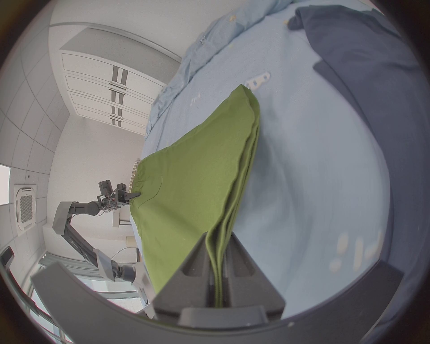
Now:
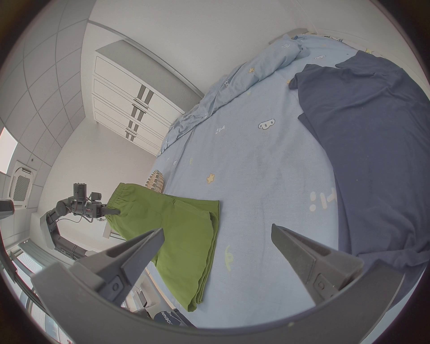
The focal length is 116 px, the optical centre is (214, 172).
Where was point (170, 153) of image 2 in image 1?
[153, 135]
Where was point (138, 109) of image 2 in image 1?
[117, 93]
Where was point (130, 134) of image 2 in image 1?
[116, 119]
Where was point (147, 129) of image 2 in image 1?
[131, 110]
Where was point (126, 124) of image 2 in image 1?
[109, 111]
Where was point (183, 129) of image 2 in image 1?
[163, 105]
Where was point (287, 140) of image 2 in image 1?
[297, 108]
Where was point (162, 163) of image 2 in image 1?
[147, 147]
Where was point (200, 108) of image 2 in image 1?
[175, 77]
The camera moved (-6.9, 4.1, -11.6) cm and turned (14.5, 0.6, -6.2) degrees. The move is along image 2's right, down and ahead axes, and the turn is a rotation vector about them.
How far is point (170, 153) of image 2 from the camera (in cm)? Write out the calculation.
Same point in image 1: (153, 135)
Lens distortion: too large to triangulate
Estimated depth: about 94.6 cm
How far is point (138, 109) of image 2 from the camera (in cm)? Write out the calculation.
Same point in image 1: (117, 93)
Lens distortion: too large to triangulate
Estimated depth: about 138.1 cm
